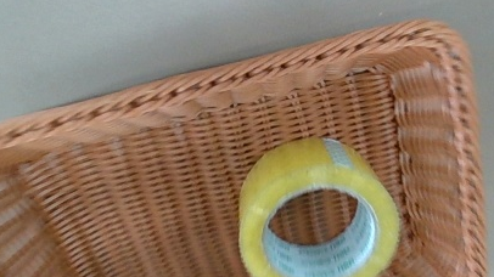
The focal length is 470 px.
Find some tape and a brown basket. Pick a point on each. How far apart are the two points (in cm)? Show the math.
Tape: pixel (323, 272), depth: about 35.2 cm
Brown basket: pixel (79, 214), depth: about 35.4 cm
Offset in the image plane: about 18.8 cm
Depth offset = 35.4 - 35.2 = 0.2 cm
Distance = sqrt(offset in the image plane^2 + depth offset^2) = sqrt(18.8^2 + 0.2^2) = 18.8 cm
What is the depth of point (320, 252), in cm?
37.7
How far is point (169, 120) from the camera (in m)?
0.336
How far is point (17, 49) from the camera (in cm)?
31.0
